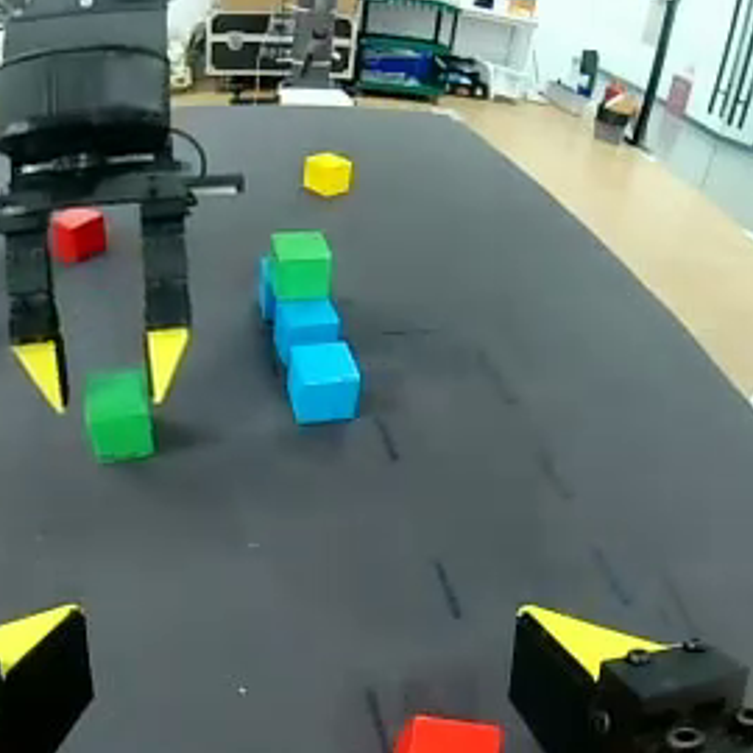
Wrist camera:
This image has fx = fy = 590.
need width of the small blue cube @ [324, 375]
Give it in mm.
36 millimeters
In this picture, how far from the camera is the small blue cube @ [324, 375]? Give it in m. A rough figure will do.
0.29 meters
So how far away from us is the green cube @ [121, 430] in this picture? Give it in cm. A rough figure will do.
26 centimeters
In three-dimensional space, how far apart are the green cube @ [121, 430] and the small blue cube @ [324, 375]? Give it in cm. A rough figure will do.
10 centimeters
